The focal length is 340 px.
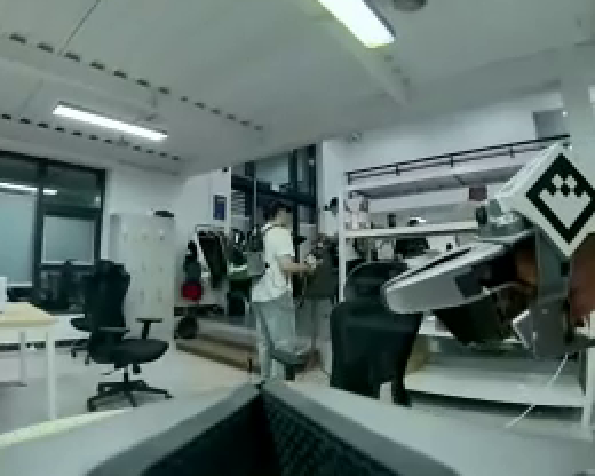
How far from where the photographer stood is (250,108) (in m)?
3.51

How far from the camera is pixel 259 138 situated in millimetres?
4120

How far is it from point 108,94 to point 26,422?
2.92 meters

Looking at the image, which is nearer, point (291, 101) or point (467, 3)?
point (467, 3)

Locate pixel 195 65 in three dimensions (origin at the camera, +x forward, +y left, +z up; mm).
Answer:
(2666, 854, 1479)

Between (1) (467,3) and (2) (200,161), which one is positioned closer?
(1) (467,3)

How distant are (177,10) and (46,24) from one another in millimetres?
1051

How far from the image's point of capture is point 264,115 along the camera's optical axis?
3.68 m

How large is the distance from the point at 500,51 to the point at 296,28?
5.495 ft

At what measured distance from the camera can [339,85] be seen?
10.035 feet

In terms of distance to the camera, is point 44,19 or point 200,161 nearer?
point 44,19

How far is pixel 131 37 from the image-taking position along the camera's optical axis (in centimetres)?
223.5

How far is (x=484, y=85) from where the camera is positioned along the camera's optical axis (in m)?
2.87

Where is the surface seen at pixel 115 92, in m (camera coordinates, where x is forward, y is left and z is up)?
(2.833, 1.703, 1.367)

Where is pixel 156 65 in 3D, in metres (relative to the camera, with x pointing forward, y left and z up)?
(2.625, 1.199, 1.492)

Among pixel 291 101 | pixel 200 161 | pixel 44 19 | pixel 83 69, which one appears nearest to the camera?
pixel 44 19

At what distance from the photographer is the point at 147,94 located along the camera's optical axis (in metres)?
3.11

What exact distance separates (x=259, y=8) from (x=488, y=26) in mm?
1673

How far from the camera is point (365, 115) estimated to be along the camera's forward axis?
347.5cm

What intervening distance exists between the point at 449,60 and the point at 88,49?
301.1cm

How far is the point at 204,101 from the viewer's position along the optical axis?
330.7 centimetres

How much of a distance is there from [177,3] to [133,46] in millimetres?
655

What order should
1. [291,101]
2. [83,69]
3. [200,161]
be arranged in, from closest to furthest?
[83,69] → [291,101] → [200,161]
